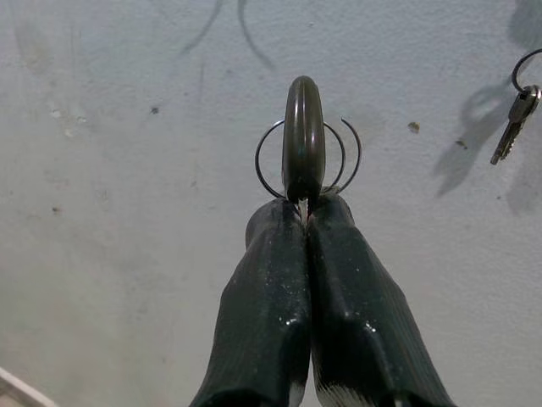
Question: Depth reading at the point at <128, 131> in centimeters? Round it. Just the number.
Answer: 35

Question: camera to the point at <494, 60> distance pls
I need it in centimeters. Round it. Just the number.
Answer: 20

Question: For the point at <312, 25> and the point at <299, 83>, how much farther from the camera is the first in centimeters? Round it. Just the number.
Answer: 15

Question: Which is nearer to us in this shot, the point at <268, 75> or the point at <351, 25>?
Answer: point at <351, 25>

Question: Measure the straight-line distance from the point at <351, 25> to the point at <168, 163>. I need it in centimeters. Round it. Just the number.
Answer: 21

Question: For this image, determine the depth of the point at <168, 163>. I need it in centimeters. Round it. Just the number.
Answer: 34

